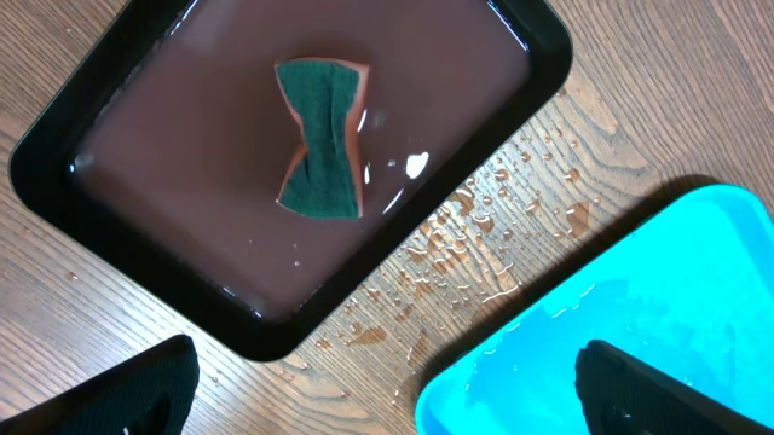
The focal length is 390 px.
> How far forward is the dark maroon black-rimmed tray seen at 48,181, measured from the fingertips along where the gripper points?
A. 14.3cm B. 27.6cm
A.
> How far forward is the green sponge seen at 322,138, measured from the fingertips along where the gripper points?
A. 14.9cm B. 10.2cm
A.
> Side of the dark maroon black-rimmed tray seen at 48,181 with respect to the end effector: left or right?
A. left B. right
A.
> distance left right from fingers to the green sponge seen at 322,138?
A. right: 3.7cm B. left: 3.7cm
B.
